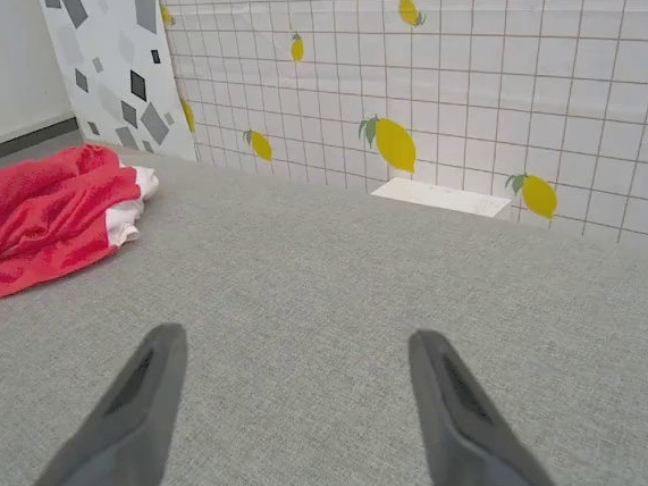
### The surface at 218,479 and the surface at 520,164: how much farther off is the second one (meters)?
Roughly 0.61 m farther from the camera.

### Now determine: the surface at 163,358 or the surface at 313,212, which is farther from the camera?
The surface at 313,212 is farther.

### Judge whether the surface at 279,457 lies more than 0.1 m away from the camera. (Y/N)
Y

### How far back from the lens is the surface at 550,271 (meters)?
Somewhere near 0.33 m.

